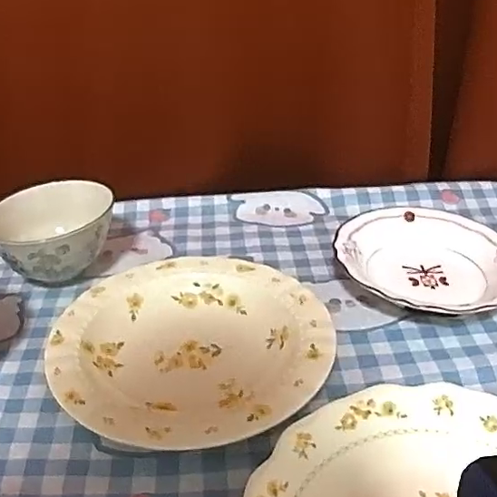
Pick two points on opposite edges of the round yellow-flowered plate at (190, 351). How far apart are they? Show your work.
Actual size ≈ 20.5 cm
Edges: (42, 359), (336, 348)
Size in pixels = sqrt((336 - 42)^2 + (359 - 348)^2) = 294 px
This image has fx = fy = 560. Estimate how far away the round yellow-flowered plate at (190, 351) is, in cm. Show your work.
Distance = focal length * actual size / size in pixels = 560 * 20.5 / 294 = 39.0 cm
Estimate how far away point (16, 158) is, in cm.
60.4
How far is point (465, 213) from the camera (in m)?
0.601
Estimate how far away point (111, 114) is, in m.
0.579
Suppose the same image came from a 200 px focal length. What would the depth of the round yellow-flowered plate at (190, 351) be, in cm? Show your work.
Distance = focal length * actual size / size in pixels = 200 * 20.5 / 294 = 13.9 cm
